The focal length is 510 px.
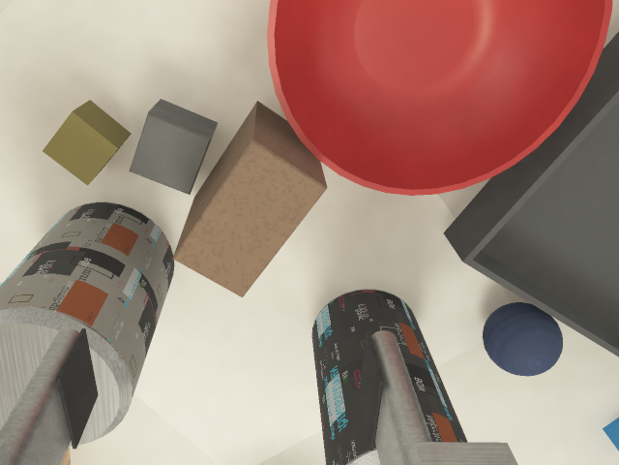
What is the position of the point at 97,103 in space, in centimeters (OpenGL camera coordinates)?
(-11.0, 6.7, -25.5)

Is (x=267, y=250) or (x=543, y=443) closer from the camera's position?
(x=267, y=250)

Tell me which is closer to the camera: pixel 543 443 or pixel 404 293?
pixel 404 293

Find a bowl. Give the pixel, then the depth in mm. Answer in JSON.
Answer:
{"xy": [430, 83], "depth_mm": 259}

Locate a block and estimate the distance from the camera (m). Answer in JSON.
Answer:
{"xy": [172, 145], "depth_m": 0.236}

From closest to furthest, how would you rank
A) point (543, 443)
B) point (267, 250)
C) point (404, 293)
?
point (267, 250) → point (404, 293) → point (543, 443)

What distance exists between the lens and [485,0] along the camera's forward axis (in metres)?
0.244

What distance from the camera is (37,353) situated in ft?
0.619

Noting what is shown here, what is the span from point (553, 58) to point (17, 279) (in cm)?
25.3

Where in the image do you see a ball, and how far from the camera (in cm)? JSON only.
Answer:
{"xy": [522, 339], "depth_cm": 29.3}

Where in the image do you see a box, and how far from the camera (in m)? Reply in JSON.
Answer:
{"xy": [250, 202], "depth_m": 0.208}

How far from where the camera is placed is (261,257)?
0.220 m

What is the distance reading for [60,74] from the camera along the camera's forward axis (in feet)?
0.812

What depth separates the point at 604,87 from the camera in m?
0.247

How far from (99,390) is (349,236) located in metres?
0.159

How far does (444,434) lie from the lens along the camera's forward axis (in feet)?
0.716

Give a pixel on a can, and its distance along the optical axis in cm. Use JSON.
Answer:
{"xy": [76, 289], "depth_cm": 20.2}

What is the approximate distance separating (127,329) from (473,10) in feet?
0.702

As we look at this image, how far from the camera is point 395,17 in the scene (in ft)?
0.802

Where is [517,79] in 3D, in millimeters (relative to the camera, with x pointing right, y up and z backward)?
(98, 72, -248)

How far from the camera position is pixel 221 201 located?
8.16 inches

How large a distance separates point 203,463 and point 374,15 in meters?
0.325
